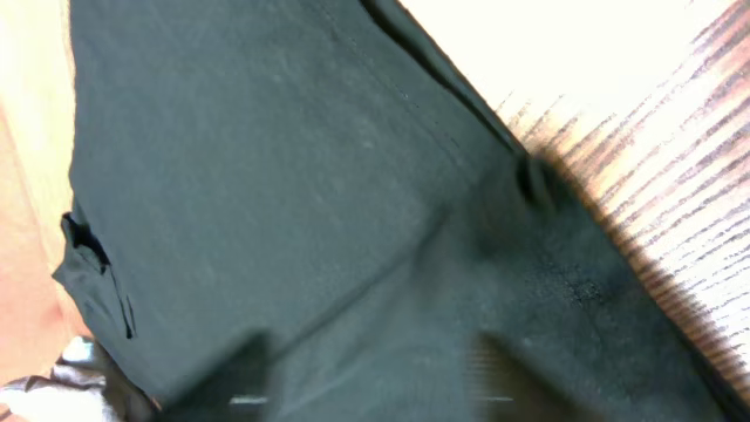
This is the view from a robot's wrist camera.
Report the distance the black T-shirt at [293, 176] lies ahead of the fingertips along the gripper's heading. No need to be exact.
Approx. 100 mm.
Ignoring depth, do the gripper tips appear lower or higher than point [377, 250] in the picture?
The gripper tips are lower in the picture.
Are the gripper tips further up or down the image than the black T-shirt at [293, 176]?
In the image, the gripper tips appear further down.
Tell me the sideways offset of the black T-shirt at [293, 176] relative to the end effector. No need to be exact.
Roughly 38 mm left.
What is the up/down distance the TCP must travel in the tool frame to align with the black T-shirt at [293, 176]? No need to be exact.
10 mm up in the tool frame.
